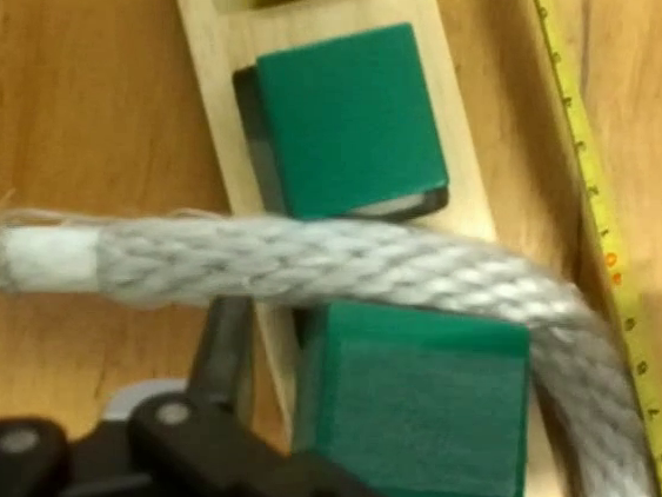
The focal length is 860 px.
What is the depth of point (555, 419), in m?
0.193
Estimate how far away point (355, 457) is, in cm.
15.3
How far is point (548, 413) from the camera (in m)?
0.193
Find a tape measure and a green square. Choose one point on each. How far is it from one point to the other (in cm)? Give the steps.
Tape measure: pixel (601, 230), depth: about 18.7 cm
Green square: pixel (340, 88), depth: about 16.7 cm
Gap in the image plane: about 6.3 cm
Depth gap = 18.7 - 16.7 = 2.0 cm
Total distance = sqrt(gap in the image plane^2 + depth gap^2) = sqrt(6.3^2 + 2.0^2) = 6.6 cm
